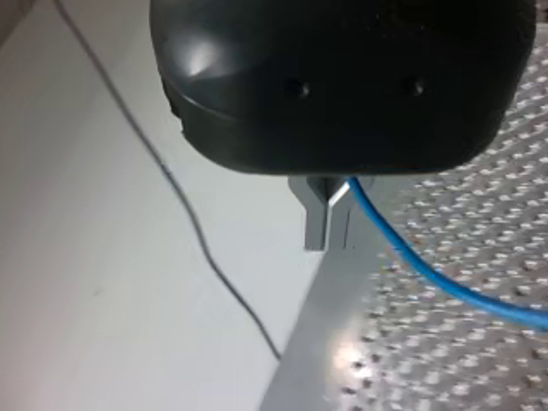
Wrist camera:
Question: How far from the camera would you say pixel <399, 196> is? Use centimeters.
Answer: 43.9 centimeters

